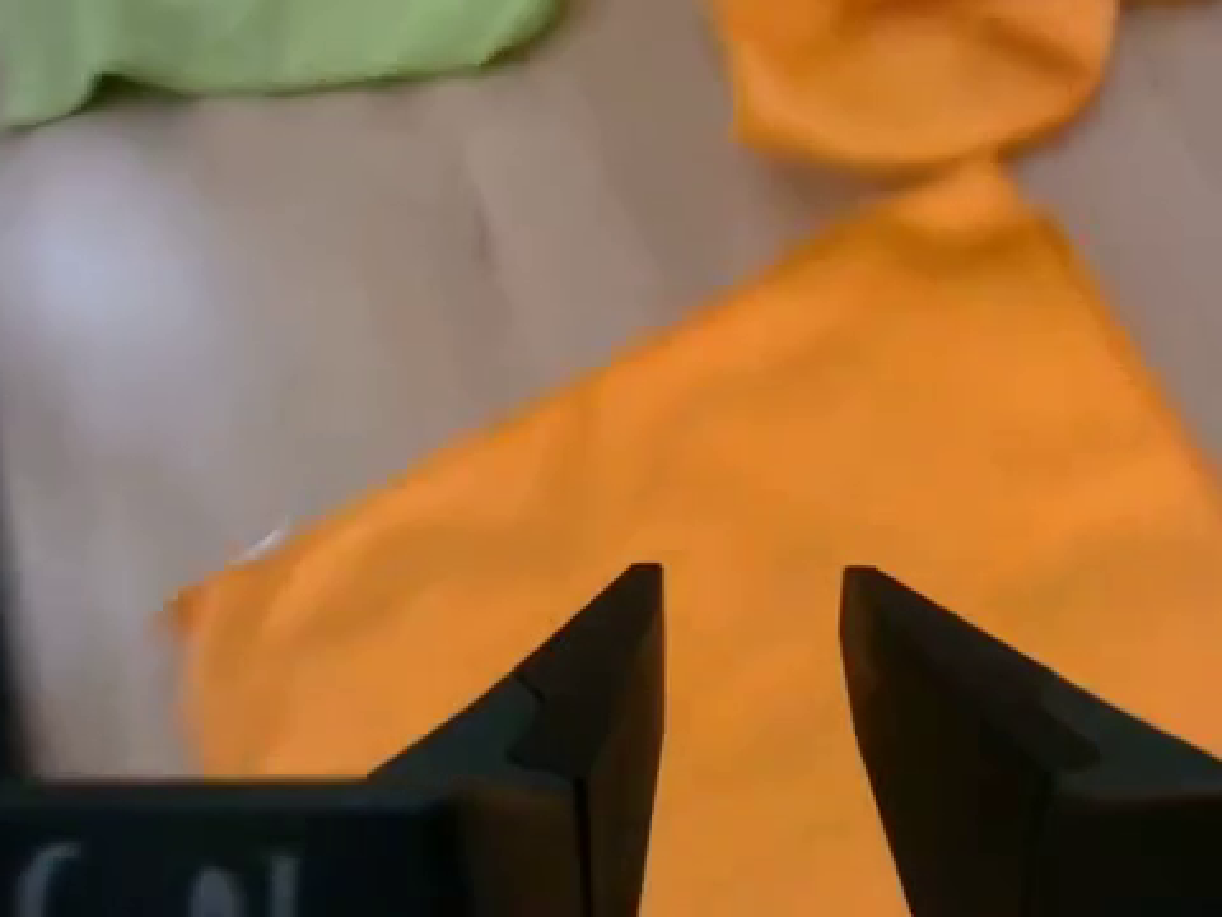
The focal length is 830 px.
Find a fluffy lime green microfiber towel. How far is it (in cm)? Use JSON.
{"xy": [187, 47], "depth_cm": 31.5}
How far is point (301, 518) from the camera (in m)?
0.278
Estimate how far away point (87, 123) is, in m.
0.345
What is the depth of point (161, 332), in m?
0.312
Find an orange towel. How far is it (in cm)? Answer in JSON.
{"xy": [899, 416], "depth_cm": 22.1}
